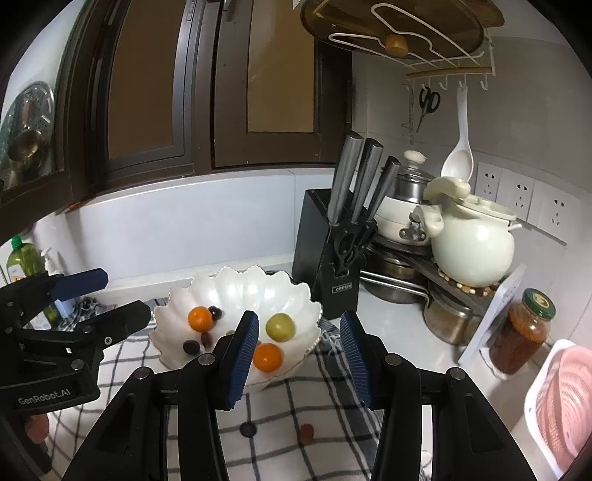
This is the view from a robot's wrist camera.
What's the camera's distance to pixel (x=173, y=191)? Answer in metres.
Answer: 0.394 metres
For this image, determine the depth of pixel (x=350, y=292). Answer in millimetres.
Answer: 417 millimetres
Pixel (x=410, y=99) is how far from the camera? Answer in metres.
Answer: 0.390 metres
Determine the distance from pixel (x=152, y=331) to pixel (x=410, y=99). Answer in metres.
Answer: 0.684 metres
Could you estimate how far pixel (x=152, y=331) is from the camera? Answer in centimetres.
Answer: 28.5 centimetres
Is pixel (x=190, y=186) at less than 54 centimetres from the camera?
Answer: Yes
